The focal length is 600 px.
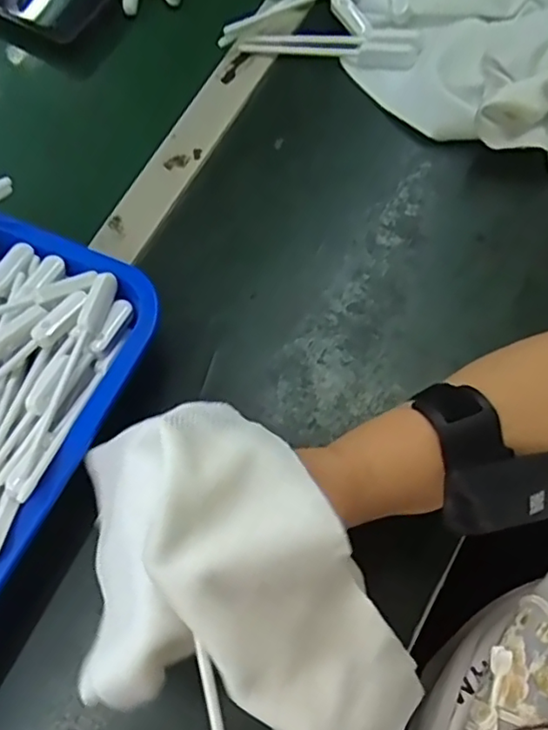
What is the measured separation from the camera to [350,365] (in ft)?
1.36

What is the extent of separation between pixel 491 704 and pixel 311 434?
0.630 feet

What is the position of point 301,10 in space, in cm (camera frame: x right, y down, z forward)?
(2.4, -29.0, 56.7)

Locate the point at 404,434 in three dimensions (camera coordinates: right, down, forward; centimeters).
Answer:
(6.8, 3.8, 30.9)

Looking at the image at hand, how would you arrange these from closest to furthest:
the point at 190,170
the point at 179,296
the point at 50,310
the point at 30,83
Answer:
the point at 50,310
the point at 179,296
the point at 190,170
the point at 30,83

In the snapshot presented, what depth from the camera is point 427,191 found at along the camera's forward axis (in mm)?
478

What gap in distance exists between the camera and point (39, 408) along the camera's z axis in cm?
36.2

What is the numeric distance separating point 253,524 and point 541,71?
1.295ft

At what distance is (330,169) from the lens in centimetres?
50.5

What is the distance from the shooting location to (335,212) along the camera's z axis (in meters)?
0.49

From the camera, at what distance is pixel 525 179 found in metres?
0.47

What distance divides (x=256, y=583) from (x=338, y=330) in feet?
0.71

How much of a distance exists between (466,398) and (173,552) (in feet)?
0.57

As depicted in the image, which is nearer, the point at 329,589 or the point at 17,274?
the point at 329,589

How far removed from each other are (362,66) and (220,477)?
0.40m

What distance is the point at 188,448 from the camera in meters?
0.26

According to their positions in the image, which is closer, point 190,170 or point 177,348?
point 177,348

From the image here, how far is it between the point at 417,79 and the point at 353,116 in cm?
5.3

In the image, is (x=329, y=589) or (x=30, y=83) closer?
(x=329, y=589)

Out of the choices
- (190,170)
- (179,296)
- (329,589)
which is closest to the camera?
(329,589)

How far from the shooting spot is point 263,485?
10.20 inches

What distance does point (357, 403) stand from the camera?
40.2 cm

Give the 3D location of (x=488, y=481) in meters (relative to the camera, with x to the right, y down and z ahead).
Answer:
(0.105, 0.059, 0.287)
